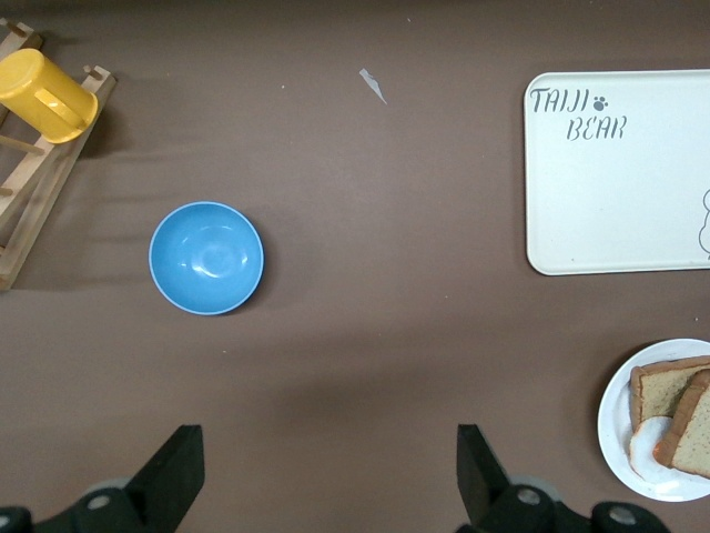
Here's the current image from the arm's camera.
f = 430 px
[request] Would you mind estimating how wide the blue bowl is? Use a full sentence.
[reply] The blue bowl has a width of 135mm.
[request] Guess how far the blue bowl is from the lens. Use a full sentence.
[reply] The blue bowl sits 544mm from the camera.
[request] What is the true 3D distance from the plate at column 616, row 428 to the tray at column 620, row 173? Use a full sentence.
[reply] Between the plate and the tray, the distance is 339mm.
